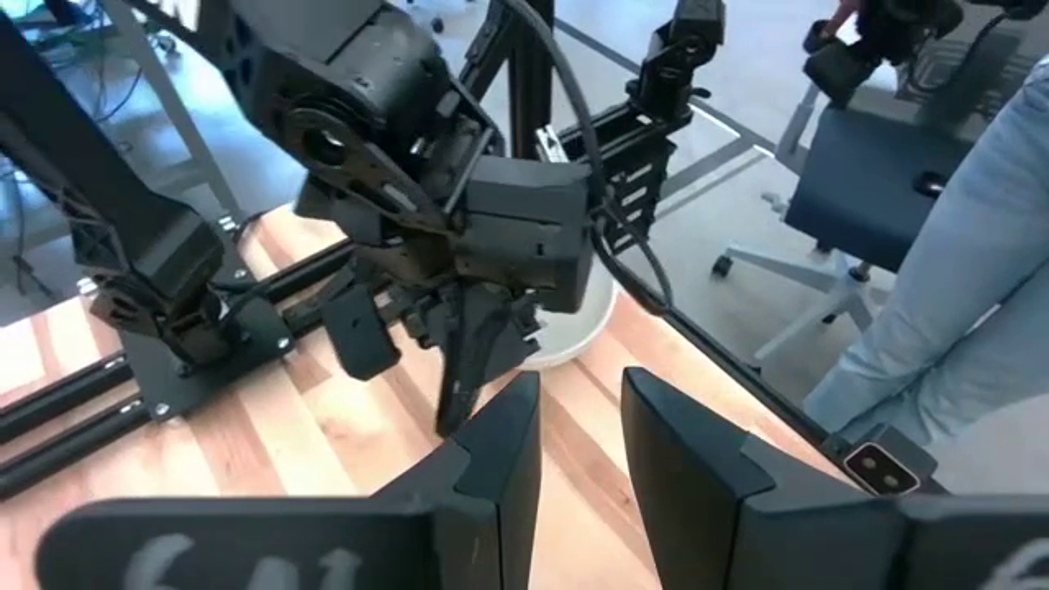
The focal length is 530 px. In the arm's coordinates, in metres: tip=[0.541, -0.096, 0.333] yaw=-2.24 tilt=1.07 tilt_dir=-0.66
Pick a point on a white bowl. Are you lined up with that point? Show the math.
White bowl: pixel (566, 335)
Spot straight below the gripper: below the image
Offset right in the image ≈ 0.013 m
Offset up in the image ≈ 0.237 m
Image right, in the arm's axes = (cos(yaw), sin(yaw)) = (cos(-2.24), sin(-2.24)) = (-0.620, -0.784)
Image up, in the arm's axes = (-sin(yaw), cos(yaw)) = (0.784, -0.620)
Move = offset right × image right + offset up × image up = 0.013 × (-0.620, -0.784) + 0.237 × (0.784, -0.620) = (0.178, -0.157) m
Target = tip + move = (0.541, -0.096) + (0.178, -0.157) = (0.719, -0.253) m
Distance to move = √(0.178² + (-0.157)²) = 0.237 m
Lined up (within 0.02 m)? 0.237 ≥ 0.02, so no
